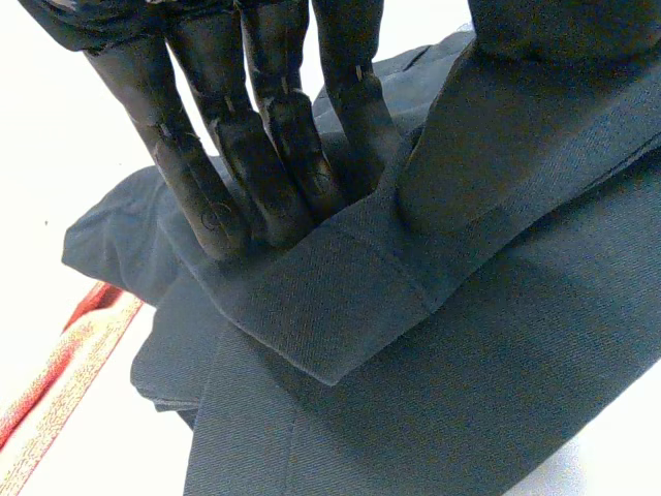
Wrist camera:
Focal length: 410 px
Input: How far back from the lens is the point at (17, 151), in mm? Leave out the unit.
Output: 535
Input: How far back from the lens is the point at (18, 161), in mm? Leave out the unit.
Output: 537
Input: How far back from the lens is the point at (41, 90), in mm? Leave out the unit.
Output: 542
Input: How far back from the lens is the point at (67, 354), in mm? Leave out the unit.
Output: 363
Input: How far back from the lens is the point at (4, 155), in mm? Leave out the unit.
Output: 529
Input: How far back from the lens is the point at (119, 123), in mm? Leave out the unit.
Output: 602
